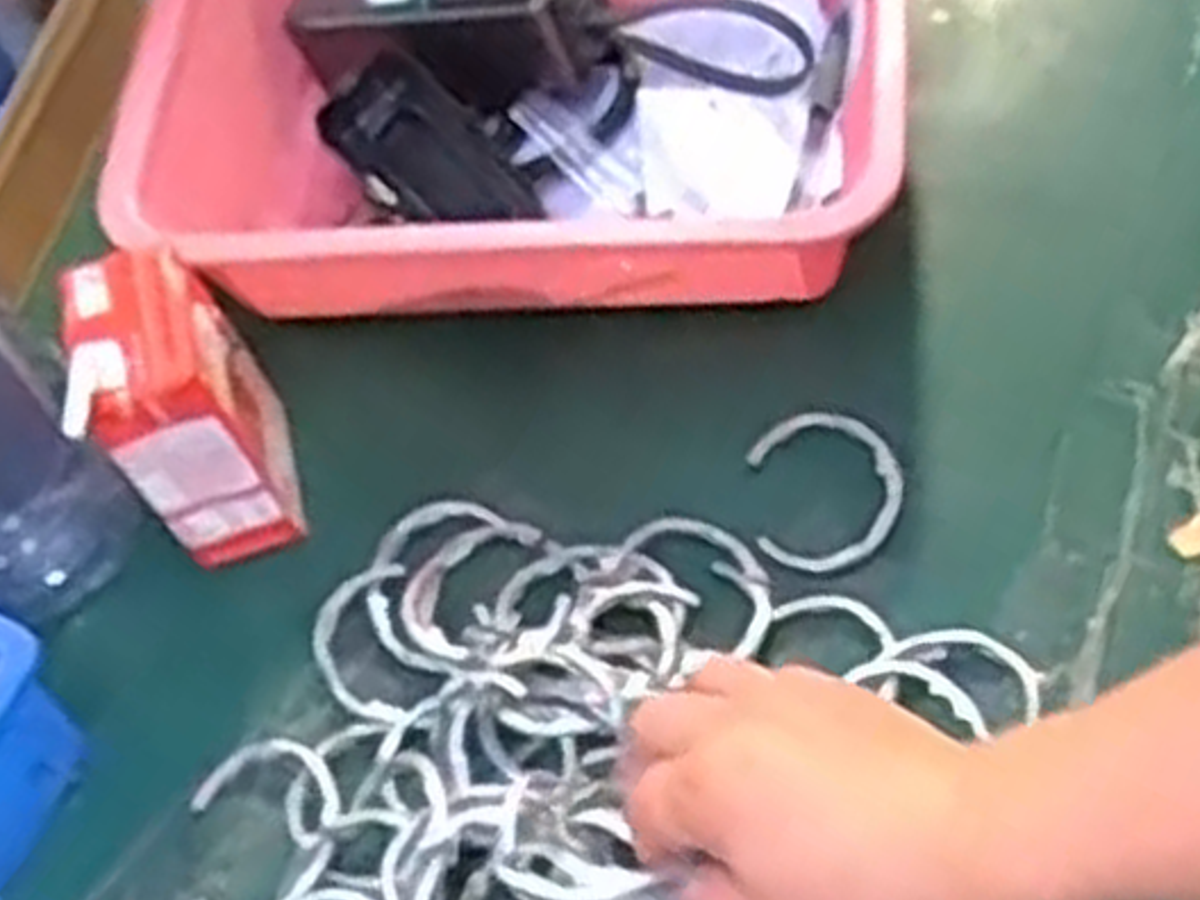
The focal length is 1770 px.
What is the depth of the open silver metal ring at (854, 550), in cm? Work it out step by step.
Edge pixels: (825, 411), (825, 577)
Real size ≈ 6.2 cm
Apparent size = 577 − 411 = 166 px
Depth = focal length × real size / apparent size = 1770 × 6.2 / 166 = 66.1 cm
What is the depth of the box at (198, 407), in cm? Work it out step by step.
Edge pixels: (78, 266), (262, 555)
Real size ≈ 12.3 cm
Apparent size = √((262 − 78)² + (555 − 266)²) = 343 px
Depth = focal length × real size / apparent size = 1770 × 12.3 / 343 = 63.5 cm
